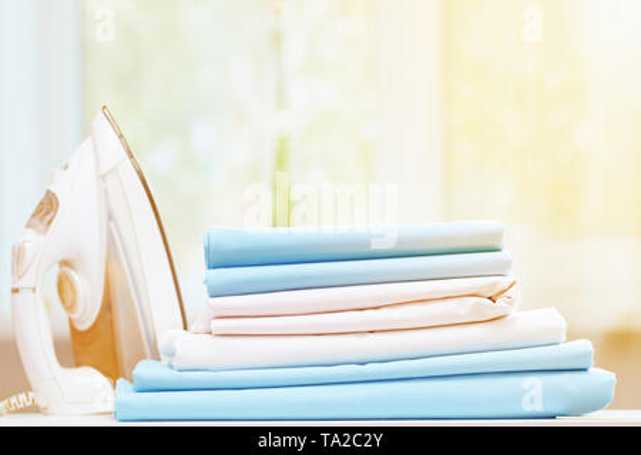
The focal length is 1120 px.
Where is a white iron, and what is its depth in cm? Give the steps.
Position in the image: (94, 276)
Edge pixels: (80, 413), (108, 111)
Apparent size = √((108 - 80)² + (413 - 111)²) = 303 px
True size ≈ 28.4 cm
Depth = focal length · true size / apparent size = 1120 · 28.4 / 303 = 105.0 cm
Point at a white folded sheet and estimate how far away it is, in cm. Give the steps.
Position in the image: (362, 343)
Edge pixels: (163, 354), (564, 332)
Apparent size = √((564 - 163)² + (354 - 332)²) = 402 px
True size ≈ 32.7 cm
Depth = focal length · true size / apparent size = 1120 · 32.7 / 402 = 91.1 cm
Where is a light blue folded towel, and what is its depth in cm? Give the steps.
Position in the image: (385, 398)
Edge pixels: (116, 407), (611, 390)
Apparent size = √((611 - 116)² + (407 - 390)²) = 495 px
True size ≈ 39.5 cm
Depth = focal length · true size / apparent size = 1120 · 39.5 / 495 = 89.4 cm
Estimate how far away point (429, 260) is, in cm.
91.9
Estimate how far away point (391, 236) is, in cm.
92.4
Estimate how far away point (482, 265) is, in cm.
91.9
